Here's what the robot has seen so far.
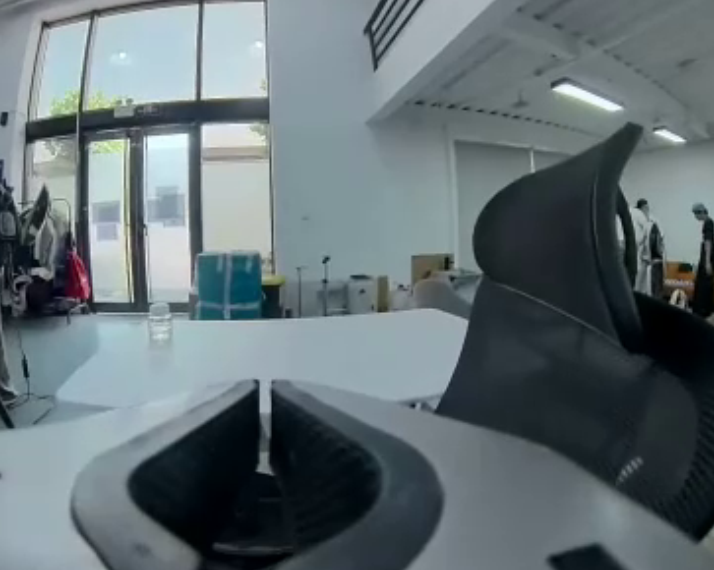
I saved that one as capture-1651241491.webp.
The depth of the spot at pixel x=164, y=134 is 2.82m.
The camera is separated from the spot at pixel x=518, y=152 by 4.09m.
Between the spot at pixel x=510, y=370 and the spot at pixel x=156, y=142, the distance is 4.01m.
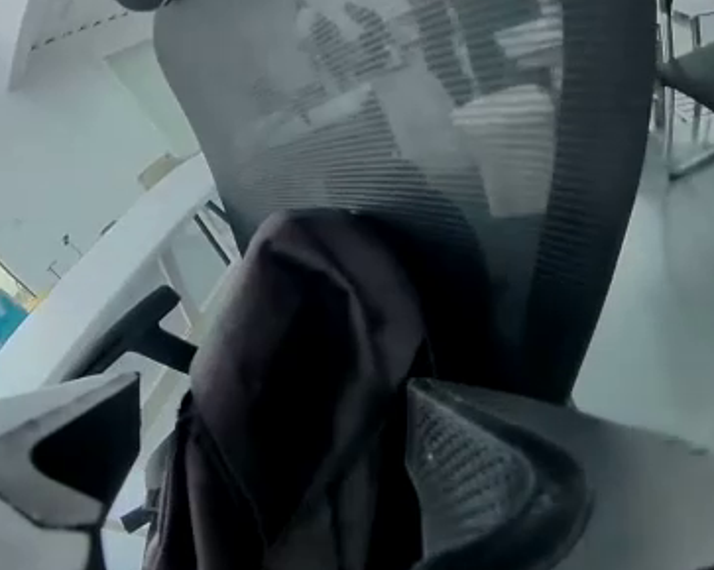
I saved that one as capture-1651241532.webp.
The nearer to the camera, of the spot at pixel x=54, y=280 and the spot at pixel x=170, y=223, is the spot at pixel x=170, y=223.
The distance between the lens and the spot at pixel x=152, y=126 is 2.67m.
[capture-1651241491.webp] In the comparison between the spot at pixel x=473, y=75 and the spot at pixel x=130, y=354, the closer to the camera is the spot at pixel x=130, y=354.
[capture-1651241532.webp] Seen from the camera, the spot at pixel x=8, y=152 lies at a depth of 1.32m.
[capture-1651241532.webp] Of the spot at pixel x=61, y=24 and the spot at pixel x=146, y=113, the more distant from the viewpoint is the spot at pixel x=146, y=113.
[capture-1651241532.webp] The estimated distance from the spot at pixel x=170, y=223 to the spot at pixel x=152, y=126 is 3.64m.
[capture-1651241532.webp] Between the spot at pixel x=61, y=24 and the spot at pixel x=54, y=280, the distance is 2.70m.
